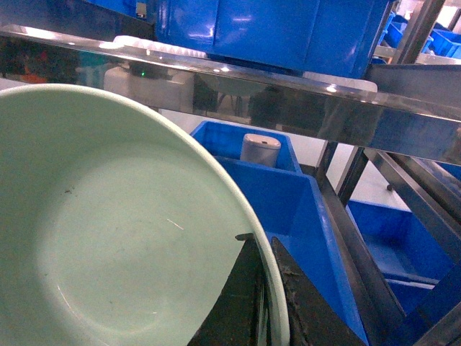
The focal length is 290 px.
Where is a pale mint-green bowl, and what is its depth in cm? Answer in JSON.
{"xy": [122, 216], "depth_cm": 11.5}
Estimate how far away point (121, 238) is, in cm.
11.7
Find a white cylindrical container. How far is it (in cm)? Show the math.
Position in the image: (260, 149)
Endpoints: (242, 145), (278, 153)
Apparent size = sqrt((278 - 242)^2 + (153 - 145)^2) = 37 px
True size ≈ 12.9 cm
Depth = focal length * true size / apparent size = 290 * 12.9 / 37 = 101.1 cm
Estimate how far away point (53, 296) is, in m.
0.12
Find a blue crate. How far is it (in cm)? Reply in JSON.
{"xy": [221, 138], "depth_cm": 111.4}
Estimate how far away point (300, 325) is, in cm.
6.4
